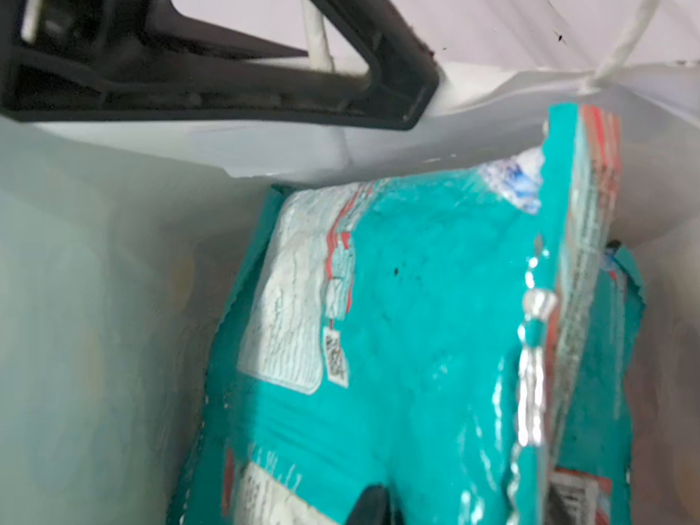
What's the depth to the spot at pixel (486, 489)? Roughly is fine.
0.07 m
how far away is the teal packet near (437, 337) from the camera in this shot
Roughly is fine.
0.09 m
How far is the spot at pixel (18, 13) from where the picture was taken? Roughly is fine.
0.09 m
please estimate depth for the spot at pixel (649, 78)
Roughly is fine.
0.11 m
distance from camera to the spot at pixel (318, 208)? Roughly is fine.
0.16 m
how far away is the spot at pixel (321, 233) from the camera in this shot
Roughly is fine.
0.15 m
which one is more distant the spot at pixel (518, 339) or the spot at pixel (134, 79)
the spot at pixel (134, 79)
